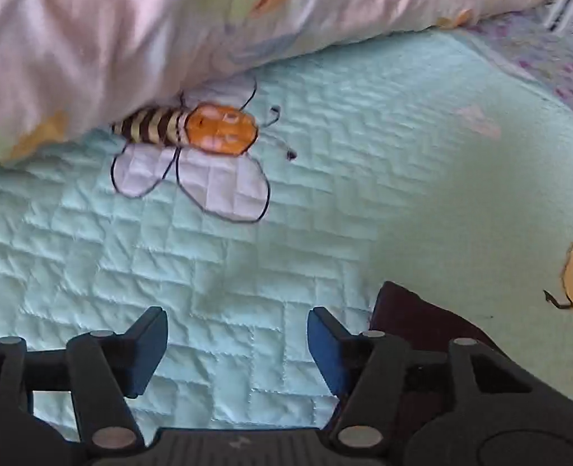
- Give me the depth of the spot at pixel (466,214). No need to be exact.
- 257 mm.
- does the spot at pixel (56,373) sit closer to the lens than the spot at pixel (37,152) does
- Yep.
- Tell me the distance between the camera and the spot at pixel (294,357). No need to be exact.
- 165 mm.
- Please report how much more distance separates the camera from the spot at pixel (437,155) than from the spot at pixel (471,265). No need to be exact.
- 52 mm.
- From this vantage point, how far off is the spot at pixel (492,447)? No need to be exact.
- 58 mm.
